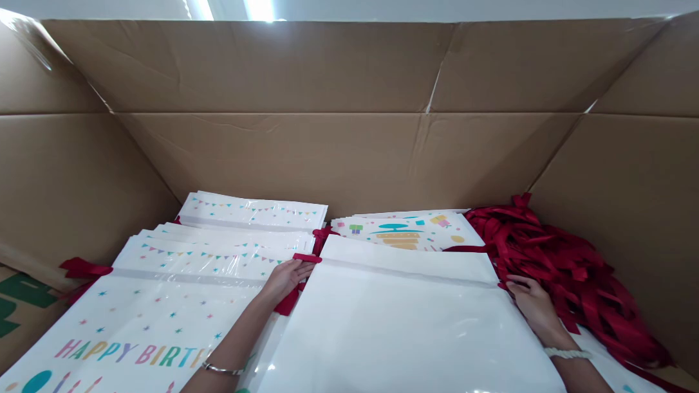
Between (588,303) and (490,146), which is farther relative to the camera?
(490,146)

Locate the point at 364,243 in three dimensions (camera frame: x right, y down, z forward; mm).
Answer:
(39, 164, 508)

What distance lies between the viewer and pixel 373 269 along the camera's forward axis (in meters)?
0.428

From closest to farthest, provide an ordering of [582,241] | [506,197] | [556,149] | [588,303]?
[588,303] → [582,241] → [556,149] → [506,197]

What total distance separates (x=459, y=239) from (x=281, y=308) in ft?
1.648

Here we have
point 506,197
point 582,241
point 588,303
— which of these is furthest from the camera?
point 506,197

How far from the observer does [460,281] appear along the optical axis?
40.8cm

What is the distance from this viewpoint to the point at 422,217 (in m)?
0.673

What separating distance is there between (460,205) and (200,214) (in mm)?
800

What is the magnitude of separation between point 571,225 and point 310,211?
0.662 m

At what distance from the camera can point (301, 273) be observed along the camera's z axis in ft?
1.405

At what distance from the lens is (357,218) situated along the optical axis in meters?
0.674

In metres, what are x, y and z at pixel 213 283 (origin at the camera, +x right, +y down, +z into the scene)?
(-0.296, 0.254, 0.415)

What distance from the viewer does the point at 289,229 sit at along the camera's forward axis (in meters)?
0.538

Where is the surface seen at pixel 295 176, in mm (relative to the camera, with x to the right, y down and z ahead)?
(-163, -78, 618)

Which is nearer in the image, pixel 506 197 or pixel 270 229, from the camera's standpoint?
pixel 270 229

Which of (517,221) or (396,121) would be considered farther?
(517,221)

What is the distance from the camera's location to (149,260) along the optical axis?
17.36 inches

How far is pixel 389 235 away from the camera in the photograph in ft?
1.977

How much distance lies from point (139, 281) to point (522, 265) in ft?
2.807

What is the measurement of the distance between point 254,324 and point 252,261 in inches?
7.42

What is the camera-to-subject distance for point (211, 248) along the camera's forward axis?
0.483 m

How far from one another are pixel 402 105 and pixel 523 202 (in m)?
0.532
